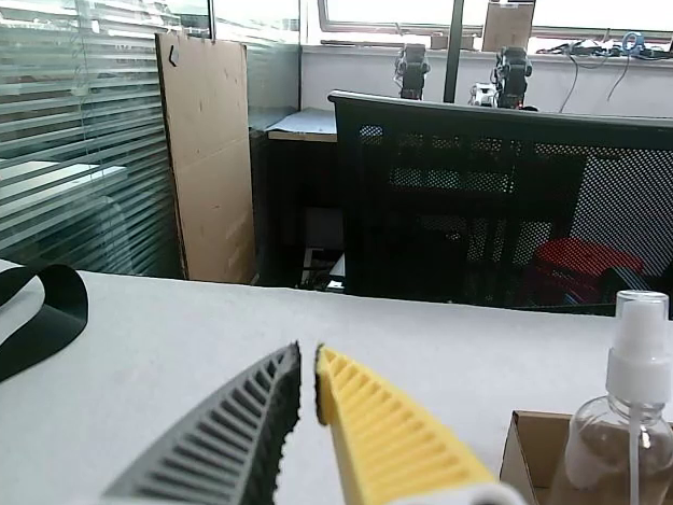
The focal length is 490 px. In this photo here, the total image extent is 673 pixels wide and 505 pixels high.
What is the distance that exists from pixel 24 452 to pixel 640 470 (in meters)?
0.321

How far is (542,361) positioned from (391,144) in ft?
1.094

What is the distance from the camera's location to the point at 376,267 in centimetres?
70.6

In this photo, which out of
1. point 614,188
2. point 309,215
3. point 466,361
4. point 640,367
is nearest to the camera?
point 640,367

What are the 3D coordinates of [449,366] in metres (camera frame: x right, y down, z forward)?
(0.089, 0.090, 0.384)

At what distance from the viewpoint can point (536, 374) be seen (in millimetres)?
386

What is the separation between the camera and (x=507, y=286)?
0.693m

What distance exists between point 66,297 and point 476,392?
356 millimetres

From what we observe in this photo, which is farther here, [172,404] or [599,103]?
[599,103]

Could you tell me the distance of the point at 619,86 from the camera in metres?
1.763

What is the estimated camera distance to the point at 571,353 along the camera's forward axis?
0.411m

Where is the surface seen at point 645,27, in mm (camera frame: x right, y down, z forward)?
(1103, -803, 1738)

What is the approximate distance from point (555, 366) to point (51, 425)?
0.368 metres

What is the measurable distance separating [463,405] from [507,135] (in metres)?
0.376

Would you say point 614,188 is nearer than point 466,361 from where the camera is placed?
No

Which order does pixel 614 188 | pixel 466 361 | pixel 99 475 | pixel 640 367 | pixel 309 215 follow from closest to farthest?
pixel 640 367
pixel 99 475
pixel 466 361
pixel 614 188
pixel 309 215

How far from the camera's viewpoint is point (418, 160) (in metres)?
0.630

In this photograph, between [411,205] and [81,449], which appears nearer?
[81,449]

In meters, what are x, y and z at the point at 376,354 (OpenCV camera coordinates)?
(0.032, 0.081, 0.388)

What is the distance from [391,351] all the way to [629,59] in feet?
5.957

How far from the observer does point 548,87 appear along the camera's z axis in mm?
1825

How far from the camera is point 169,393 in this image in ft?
1.102

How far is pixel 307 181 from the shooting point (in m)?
1.604
